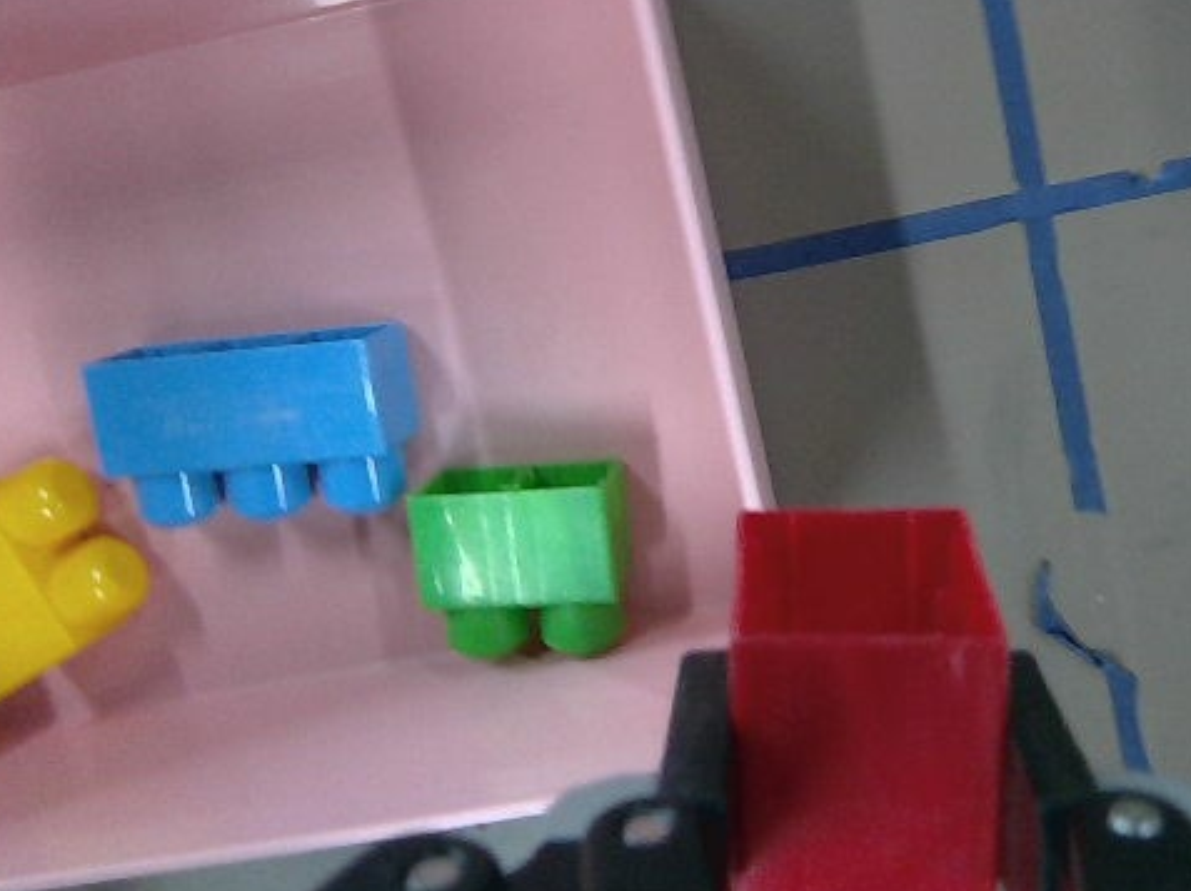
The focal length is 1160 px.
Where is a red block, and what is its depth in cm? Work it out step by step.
Pixel: (870, 660)
Edges: (730, 707), (1004, 707)
Apparent span = 1004 - 730 = 274 px
Real span: about 3.1 cm
Depth = focal length * real span / apparent span = 1160 * 3.1 / 274 = 13.1 cm
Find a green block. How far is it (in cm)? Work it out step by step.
Pixel: (508, 540)
Edges: (417, 563), (624, 558)
Apparent span = sqrt((624 - 417)^2 + (563 - 558)^2) = 207 px
Real span: about 6.5 cm
Depth = focal length * real span / apparent span = 1160 * 6.5 / 207 = 36.4 cm
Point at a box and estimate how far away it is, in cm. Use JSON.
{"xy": [370, 91], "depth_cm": 38.2}
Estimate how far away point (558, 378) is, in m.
0.389
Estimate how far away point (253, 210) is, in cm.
38.9
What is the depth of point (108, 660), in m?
0.412
